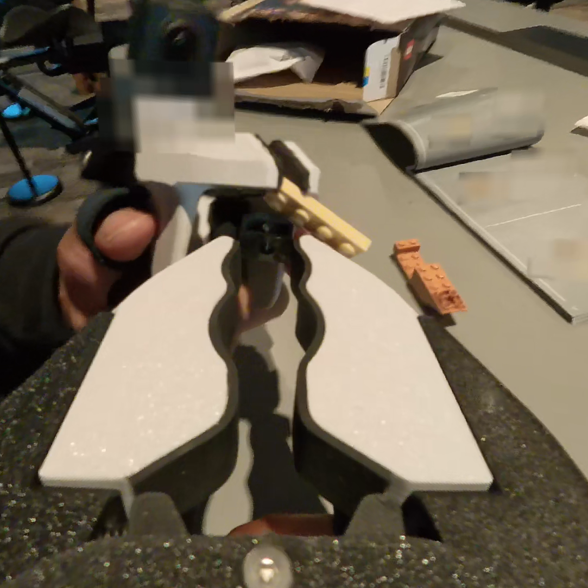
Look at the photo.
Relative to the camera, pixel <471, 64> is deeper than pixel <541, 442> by 529 mm.
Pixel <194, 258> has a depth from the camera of 111 mm.
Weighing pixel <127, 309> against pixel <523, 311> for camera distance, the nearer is pixel <127, 309>.
